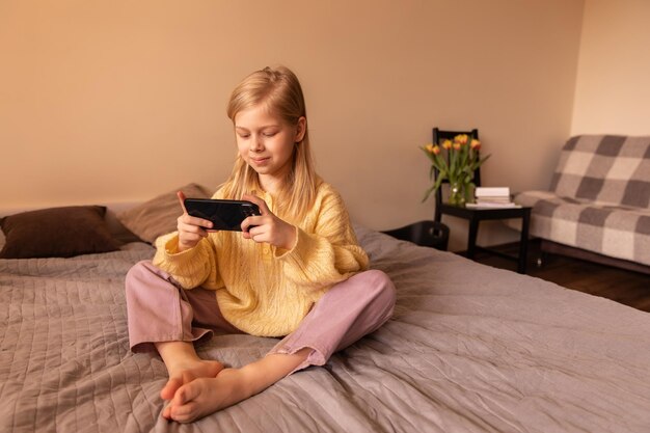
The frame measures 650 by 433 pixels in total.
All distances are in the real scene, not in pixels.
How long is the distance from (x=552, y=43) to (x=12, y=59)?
3.07 m

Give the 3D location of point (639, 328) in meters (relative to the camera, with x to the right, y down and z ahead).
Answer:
(0.72, 0.26, 1.11)

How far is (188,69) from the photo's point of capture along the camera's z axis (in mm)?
1998

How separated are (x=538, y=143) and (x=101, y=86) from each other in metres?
2.71

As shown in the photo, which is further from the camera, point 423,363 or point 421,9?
point 421,9

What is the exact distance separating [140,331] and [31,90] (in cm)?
128

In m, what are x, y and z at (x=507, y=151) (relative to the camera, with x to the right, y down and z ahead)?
(1.18, -0.42, 3.10)

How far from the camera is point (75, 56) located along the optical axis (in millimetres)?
1797

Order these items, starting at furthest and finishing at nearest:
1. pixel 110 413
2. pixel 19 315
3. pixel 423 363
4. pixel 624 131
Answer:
pixel 624 131, pixel 19 315, pixel 423 363, pixel 110 413

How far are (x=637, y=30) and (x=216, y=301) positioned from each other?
3.19 metres

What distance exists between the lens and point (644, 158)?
110 inches

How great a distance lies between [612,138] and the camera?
9.88ft

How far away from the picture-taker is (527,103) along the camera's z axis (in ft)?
10.3

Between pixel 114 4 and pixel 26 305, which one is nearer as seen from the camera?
pixel 26 305

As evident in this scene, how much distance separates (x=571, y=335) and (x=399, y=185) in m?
1.69

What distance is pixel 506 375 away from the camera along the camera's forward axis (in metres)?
0.89

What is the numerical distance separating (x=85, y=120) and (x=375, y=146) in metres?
1.38

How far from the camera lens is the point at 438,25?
8.69 feet

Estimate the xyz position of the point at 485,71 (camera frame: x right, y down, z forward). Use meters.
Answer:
(0.97, -0.88, 2.89)

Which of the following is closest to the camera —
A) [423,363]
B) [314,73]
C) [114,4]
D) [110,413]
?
[110,413]

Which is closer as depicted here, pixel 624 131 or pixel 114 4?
pixel 114 4

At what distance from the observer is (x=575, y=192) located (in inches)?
121

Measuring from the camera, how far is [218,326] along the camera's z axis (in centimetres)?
111
